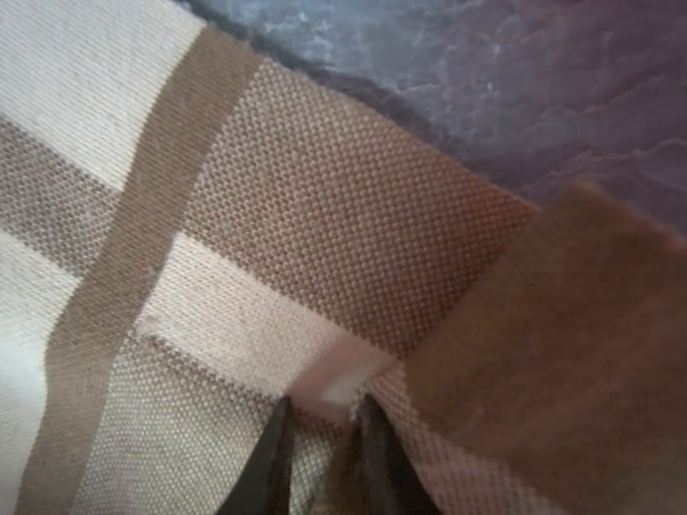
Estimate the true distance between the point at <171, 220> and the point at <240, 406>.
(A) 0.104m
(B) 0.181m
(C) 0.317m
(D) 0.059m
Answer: (D)
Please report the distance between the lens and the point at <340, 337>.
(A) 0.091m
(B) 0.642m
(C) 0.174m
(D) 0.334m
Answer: (A)
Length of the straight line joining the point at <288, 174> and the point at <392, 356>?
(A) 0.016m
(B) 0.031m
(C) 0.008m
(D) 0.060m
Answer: (D)
